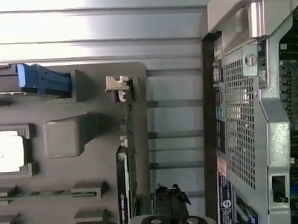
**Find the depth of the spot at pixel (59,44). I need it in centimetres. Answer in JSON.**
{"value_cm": 37.6}

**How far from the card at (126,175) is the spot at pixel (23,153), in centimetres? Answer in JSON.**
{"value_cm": 14.2}

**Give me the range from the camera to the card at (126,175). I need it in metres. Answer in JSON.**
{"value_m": 0.299}

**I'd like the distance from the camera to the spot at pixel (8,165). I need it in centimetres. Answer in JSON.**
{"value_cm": 35.8}

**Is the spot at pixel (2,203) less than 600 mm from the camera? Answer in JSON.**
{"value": true}

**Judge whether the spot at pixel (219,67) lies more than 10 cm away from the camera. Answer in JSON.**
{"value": true}

